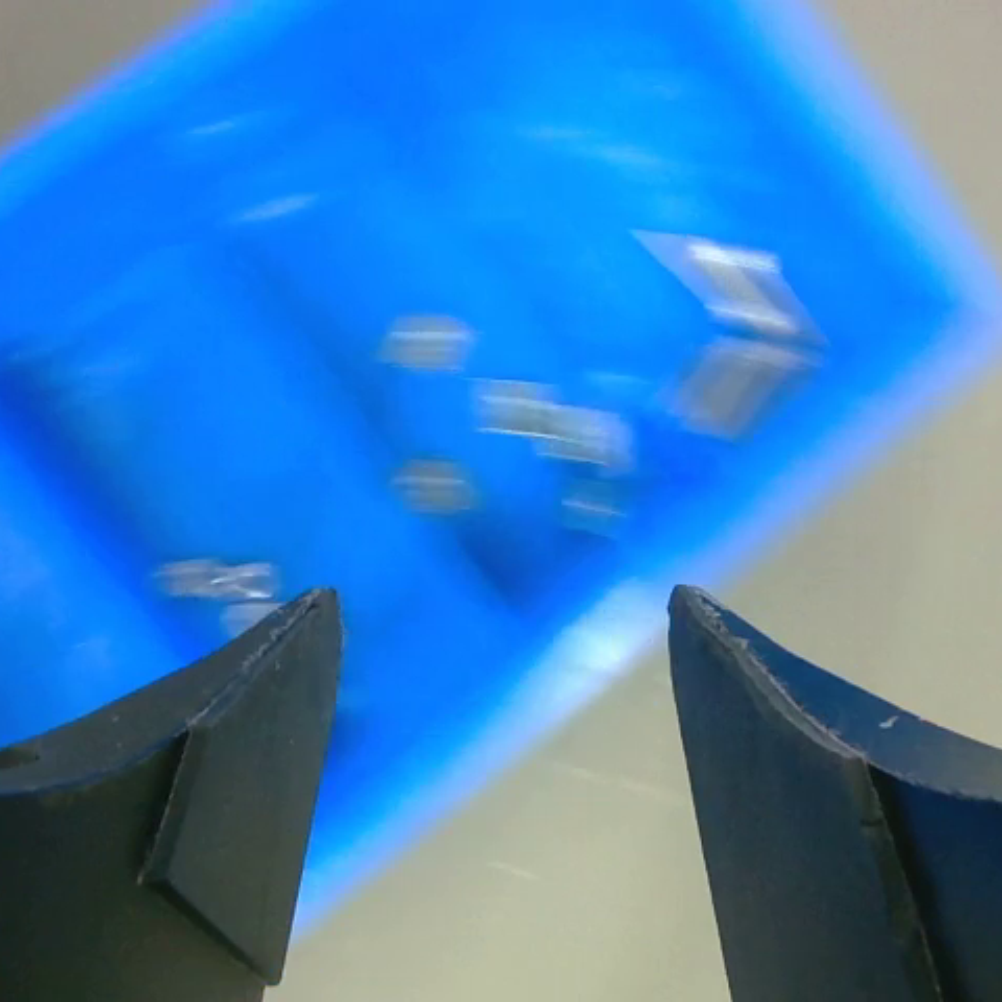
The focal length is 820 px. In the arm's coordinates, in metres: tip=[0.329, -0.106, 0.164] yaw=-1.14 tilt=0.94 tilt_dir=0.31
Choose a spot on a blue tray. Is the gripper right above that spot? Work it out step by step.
Blue tray: pixel (474, 318)
Where the gripper would land: (442, 581)
Gap right in the image ≈ 0.011 m
Gap up in the image ≈ 0.096 m
Image right, in the arm's axes = (cos(yaw), sin(yaw)) = (cos(-1.14), sin(-1.14)) = (0.418, -0.909)
Image up, in the arm's axes = (-sin(yaw), cos(yaw)) = (0.909, 0.418)
Move = gap right × image right + gap up × image up = 0.011 × (0.418, -0.909) + 0.096 × (0.909, 0.418) = (0.092, 0.030) m
New position = tip + move = (0.329, -0.106) + (0.092, 0.030) = (0.421, -0.076) m
Distance to move = √(0.092² + 0.030²) = 0.097 m
Lined up (within 0.02 m)? 0.097 ≥ 0.02, so no
